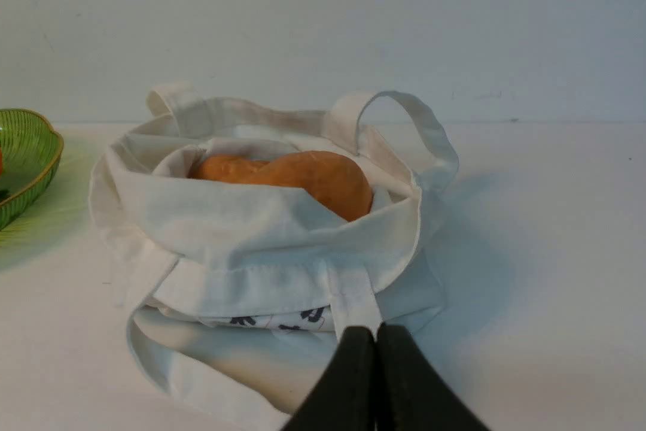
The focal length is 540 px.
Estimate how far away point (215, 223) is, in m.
0.291
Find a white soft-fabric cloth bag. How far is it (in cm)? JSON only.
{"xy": [238, 255], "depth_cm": 28.4}
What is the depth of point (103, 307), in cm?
37.0
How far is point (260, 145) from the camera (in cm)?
42.7
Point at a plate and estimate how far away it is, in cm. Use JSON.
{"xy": [31, 144], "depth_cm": 51.1}
